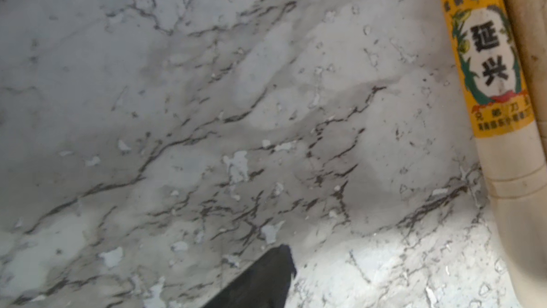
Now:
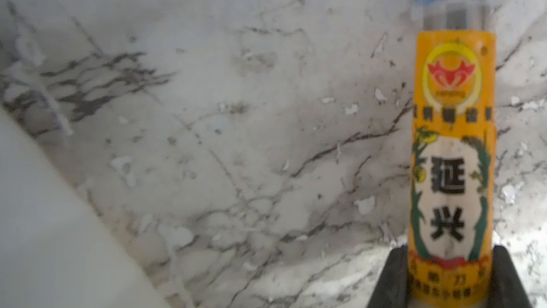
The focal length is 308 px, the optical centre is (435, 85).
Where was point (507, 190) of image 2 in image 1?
[267, 229]
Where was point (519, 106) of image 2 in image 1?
[271, 148]
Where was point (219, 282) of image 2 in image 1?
out of view
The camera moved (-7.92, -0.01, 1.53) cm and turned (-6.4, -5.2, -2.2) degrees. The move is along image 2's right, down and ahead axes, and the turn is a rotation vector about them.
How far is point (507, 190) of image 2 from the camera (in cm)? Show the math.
Same point in image 1: (267, 229)
Lens distortion: small, but non-square pixels can throw off triangulation
Estimated depth ≈ 10.9 cm
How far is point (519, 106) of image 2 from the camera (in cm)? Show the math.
Same point in image 1: (271, 148)
Lens distortion: small
Without the rotation = (271, 148) rotated by (6.4, 5.2, 2.2) degrees = (306, 105)
Parallax in x = 306 − 519 = -213 px
Pixels from centre = 306 − 435 = -129 px
Depth = (focal length × move right − pixels from centre × move ahead) ÷ parallax = (308 × (-7.92) − (-129) × 1.53) ÷ (-213) = (-2439.36 − (-197.37)) ÷ (-213) = -2241.99 ÷ (-213) = 10.5 cm
